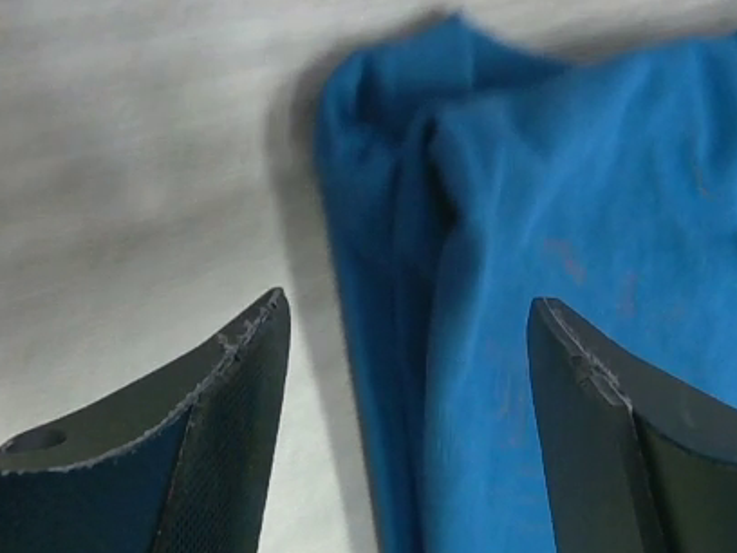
the blue cloth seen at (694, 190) side-to-side offset from the gripper axis ... Right 8.8 centimetres
gripper advance to level with the blue cloth ... 7.0 centimetres
